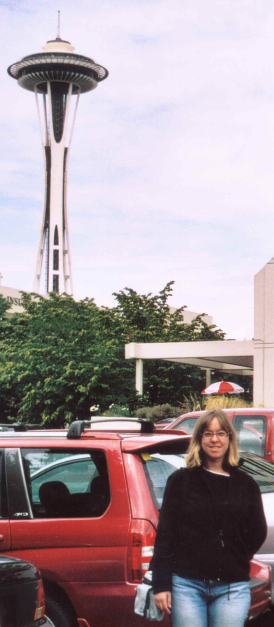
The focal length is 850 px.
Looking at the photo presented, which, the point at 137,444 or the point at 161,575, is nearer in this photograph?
the point at 161,575

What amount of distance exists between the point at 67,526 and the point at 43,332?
31.6 meters

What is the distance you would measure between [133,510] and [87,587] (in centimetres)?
51

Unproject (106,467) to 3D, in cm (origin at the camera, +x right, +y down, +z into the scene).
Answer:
(-18, 91, 500)

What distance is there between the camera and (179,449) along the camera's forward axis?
5.17 metres

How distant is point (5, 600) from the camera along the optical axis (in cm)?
392

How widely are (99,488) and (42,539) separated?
1.45ft

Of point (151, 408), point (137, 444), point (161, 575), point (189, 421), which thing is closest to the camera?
point (161, 575)

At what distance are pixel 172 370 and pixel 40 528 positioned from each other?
4348 cm

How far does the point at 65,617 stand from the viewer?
4.89 metres

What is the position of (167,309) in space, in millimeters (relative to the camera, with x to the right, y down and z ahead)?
(1895, -246, 52438)

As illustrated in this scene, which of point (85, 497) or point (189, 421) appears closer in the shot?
point (85, 497)

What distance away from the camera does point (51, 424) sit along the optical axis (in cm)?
3466

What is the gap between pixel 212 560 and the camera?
3770 millimetres

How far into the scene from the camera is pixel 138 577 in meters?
4.70

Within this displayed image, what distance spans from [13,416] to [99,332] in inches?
324

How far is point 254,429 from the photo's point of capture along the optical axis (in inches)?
391

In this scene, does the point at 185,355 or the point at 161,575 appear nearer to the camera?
the point at 161,575

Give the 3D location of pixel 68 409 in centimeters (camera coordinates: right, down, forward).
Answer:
(-281, 394, 3472)

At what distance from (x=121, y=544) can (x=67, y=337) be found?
31261mm

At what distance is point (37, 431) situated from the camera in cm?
575

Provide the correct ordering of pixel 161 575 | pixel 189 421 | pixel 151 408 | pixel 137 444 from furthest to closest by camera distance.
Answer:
1. pixel 151 408
2. pixel 189 421
3. pixel 137 444
4. pixel 161 575

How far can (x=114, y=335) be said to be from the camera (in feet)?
140
